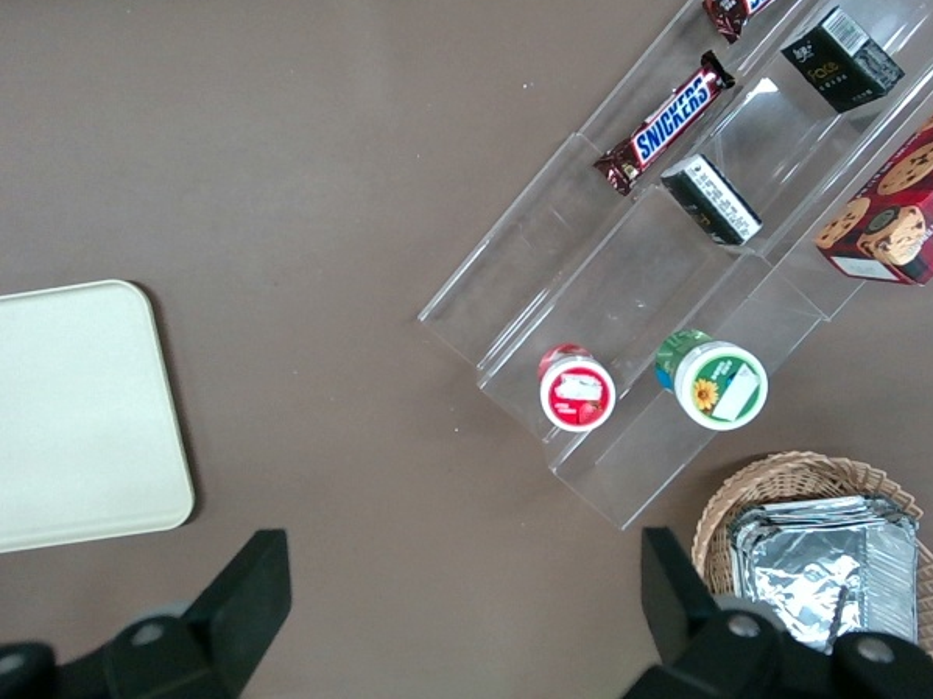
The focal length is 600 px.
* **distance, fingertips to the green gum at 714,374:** 26.2 cm.
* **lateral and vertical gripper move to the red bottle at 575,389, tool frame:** Right 5.9 cm and down 3.0 cm.
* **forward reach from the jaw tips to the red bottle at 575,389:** 28.6 cm.
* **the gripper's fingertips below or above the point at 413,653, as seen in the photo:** Above.
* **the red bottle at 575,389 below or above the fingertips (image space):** Above.
